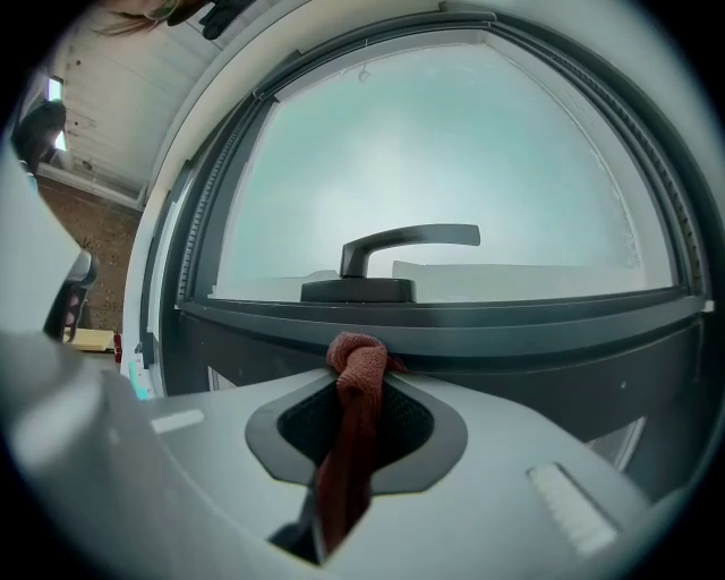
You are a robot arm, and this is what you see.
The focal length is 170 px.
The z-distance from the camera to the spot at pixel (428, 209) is 0.18 metres.
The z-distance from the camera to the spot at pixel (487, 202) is 0.16 metres.
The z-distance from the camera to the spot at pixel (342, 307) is 0.13 metres.
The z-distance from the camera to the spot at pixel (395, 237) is 0.15 metres.
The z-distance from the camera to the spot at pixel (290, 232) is 0.25 metres.
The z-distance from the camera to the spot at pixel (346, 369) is 0.09 metres.
